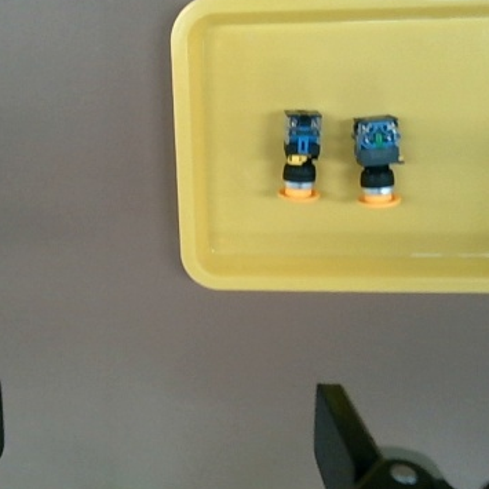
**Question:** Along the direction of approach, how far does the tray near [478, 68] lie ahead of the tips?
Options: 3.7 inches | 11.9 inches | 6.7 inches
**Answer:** 11.9 inches

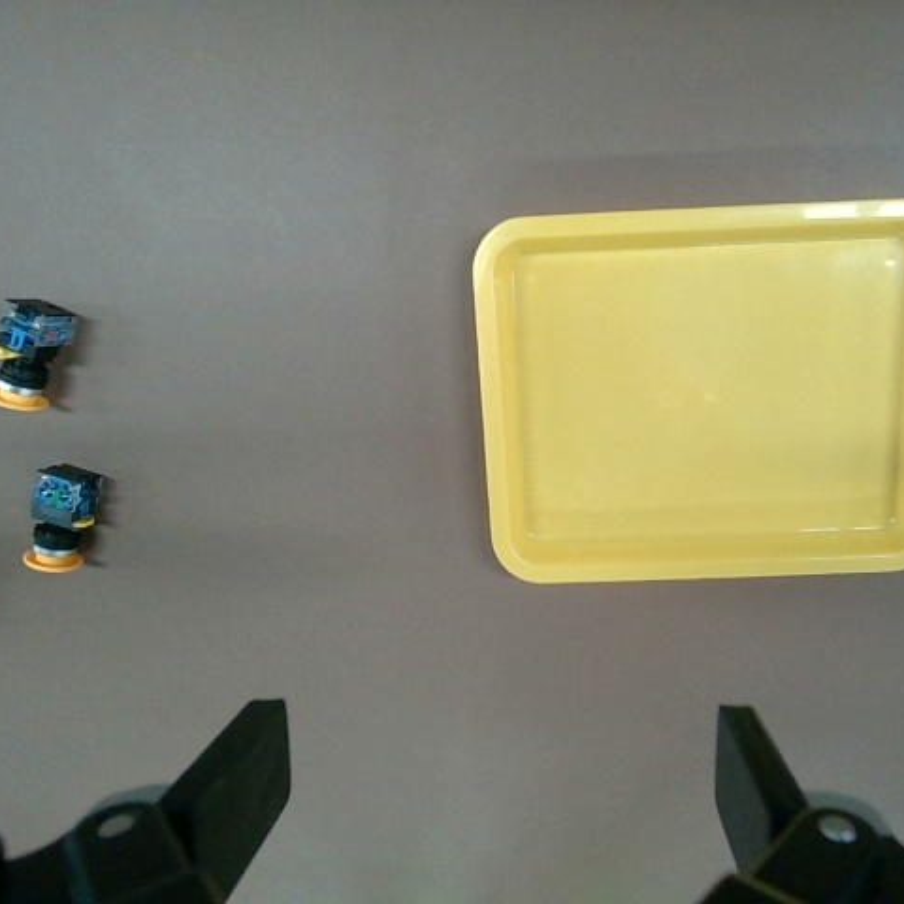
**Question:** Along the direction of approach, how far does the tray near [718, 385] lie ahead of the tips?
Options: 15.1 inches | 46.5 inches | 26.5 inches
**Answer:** 15.1 inches

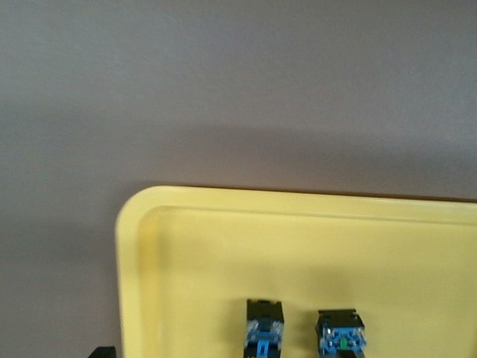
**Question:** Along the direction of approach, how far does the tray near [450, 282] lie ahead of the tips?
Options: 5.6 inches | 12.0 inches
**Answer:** 5.6 inches

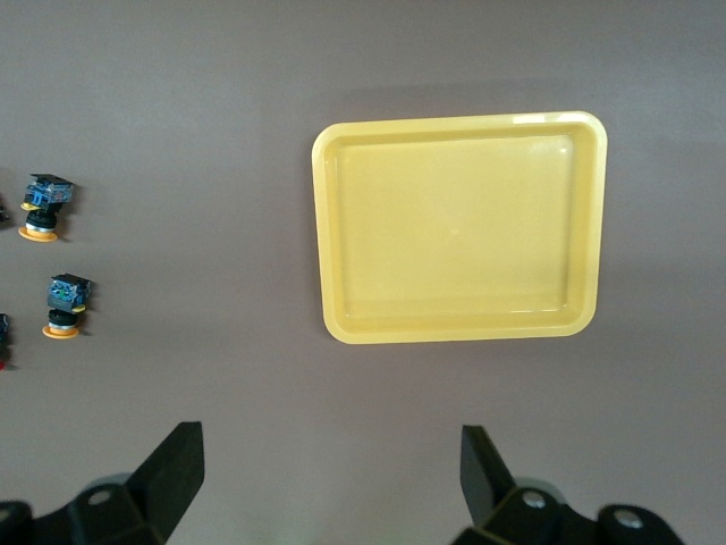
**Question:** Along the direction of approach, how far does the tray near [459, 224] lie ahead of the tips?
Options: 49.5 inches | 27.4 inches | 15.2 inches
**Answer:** 15.2 inches

